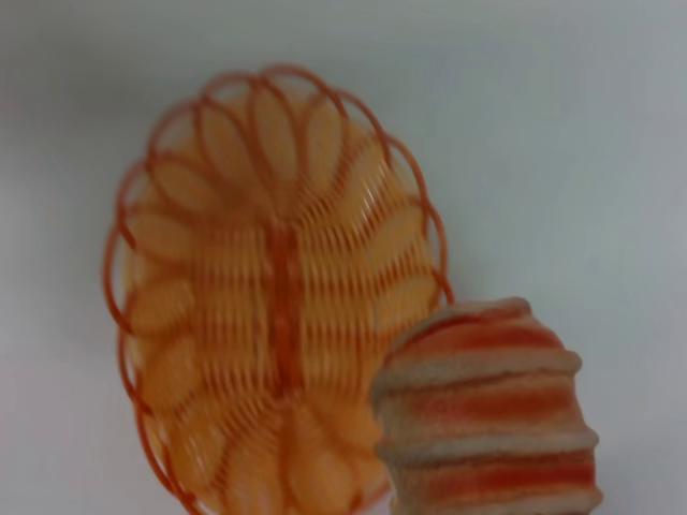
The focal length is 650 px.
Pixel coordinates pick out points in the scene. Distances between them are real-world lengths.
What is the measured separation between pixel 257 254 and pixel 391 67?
125 millimetres

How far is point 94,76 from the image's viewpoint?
31.6 cm

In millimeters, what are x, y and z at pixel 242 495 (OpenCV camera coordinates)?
(-43, 94, 260)

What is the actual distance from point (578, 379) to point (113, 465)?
0.21m

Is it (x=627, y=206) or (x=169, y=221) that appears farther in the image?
(x=627, y=206)

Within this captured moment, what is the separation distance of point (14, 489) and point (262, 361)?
113mm

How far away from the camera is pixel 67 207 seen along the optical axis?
30.0 cm

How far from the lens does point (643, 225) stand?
1.101 ft

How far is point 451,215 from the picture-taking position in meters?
0.32

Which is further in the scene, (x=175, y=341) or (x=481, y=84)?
(x=481, y=84)

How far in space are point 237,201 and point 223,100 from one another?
0.04m

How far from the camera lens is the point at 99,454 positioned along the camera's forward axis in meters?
0.28

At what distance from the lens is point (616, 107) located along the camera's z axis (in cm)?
35.0

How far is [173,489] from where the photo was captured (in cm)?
24.2

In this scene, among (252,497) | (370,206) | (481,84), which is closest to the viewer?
(252,497)

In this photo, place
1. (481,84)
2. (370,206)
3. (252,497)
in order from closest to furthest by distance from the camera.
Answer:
1. (252,497)
2. (370,206)
3. (481,84)

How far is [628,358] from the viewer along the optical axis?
0.32m

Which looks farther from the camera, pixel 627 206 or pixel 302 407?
pixel 627 206

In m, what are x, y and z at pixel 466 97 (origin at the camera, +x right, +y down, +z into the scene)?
(0.060, -0.084, 0.340)

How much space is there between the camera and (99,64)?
0.32 meters

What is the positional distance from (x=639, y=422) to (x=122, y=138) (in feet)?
0.92

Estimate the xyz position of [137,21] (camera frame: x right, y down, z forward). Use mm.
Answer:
(-105, -118, 325)

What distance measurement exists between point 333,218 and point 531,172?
0.358ft
